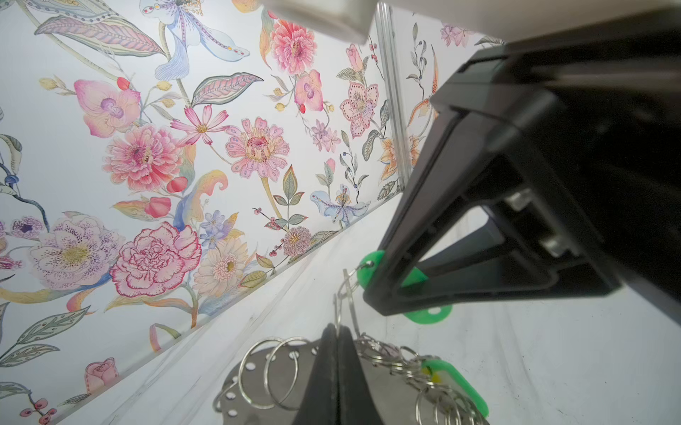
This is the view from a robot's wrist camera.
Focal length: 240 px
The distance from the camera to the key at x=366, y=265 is 104 millimeters.
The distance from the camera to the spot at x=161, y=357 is 466 millimeters.
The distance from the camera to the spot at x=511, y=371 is 296 millimeters.
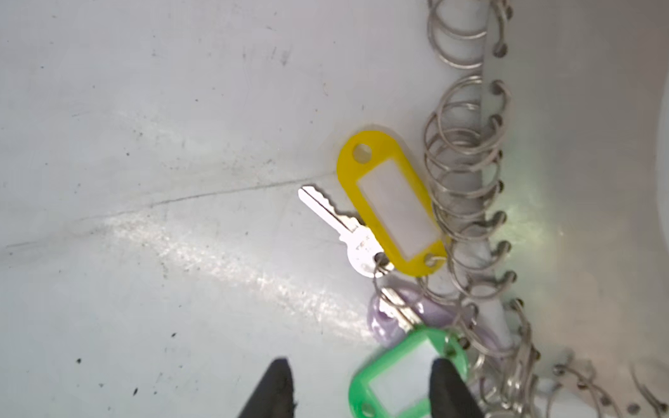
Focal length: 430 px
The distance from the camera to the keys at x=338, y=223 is 147 millimeters.
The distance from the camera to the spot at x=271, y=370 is 94 millimeters.
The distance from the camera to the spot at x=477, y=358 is 155 millimeters.
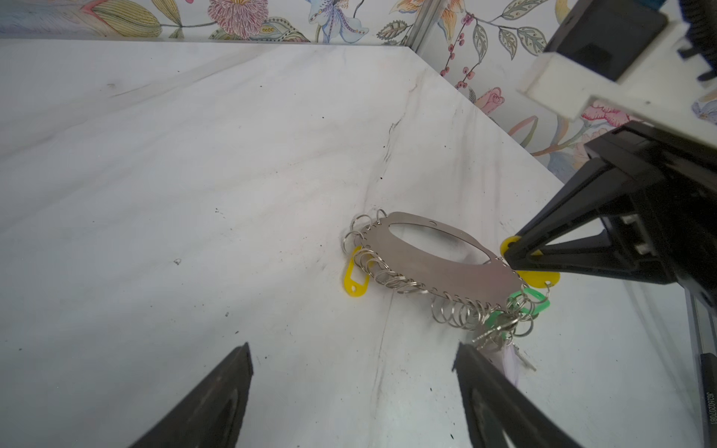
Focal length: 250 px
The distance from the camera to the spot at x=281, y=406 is 160 millimeters.
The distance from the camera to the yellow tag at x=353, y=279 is 227 millimeters.
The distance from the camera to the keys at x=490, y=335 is 226 millimeters.
